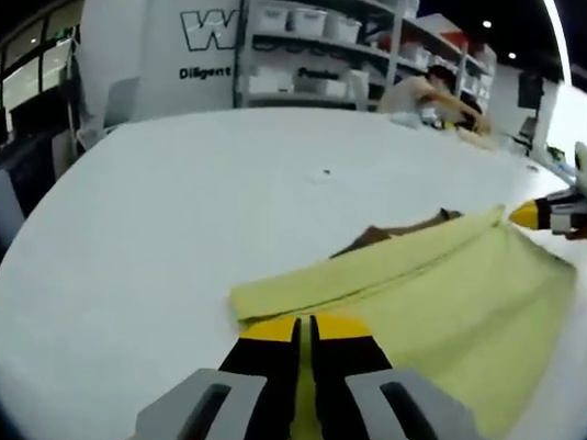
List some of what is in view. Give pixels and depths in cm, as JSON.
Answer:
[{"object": "white table", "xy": [170, 222], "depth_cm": 20.9}, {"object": "brown template", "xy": [390, 233], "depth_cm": 19.5}, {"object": "yellow garment", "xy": [444, 286], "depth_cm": 13.8}]

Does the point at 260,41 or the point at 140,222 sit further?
the point at 260,41

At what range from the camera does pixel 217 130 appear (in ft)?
1.613

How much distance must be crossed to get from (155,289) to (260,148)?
30.7cm

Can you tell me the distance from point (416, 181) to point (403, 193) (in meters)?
0.064

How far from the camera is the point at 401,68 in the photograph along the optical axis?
92.31 inches

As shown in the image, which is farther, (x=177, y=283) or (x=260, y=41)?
(x=260, y=41)

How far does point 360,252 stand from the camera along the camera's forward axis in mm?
161

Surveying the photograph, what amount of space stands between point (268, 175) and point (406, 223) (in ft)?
0.604

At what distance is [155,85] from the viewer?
66.90 inches

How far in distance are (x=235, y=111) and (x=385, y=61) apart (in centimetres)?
278.0

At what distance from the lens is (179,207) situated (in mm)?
230

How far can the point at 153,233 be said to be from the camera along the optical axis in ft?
0.635

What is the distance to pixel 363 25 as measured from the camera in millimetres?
2046

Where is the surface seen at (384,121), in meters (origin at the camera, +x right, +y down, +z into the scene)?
(0.348, -0.379, 0.792)

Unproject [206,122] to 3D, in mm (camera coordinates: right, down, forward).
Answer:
(-237, -260, 560)

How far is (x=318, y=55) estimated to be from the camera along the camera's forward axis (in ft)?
7.091

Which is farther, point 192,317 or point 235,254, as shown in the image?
point 235,254
